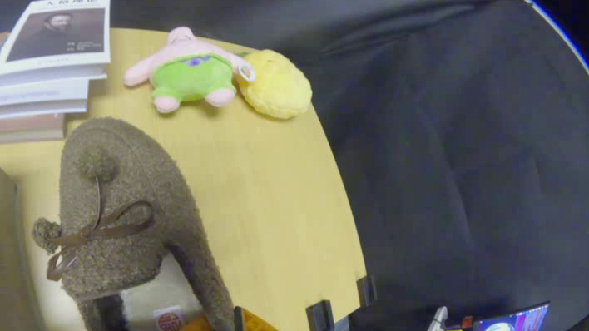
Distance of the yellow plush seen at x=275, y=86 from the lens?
536 mm.
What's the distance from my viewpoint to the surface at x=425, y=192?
Estimated at 974 mm.
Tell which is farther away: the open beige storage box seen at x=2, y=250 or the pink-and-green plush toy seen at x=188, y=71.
My answer is the pink-and-green plush toy.
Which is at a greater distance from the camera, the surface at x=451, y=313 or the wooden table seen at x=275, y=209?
The more distant is the surface at x=451, y=313.
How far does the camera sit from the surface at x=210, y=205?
Depth: 411 mm.
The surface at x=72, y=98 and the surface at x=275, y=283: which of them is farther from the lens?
The surface at x=275, y=283, it's more distant.
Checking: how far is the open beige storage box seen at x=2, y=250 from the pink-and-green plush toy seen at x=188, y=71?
~382 mm
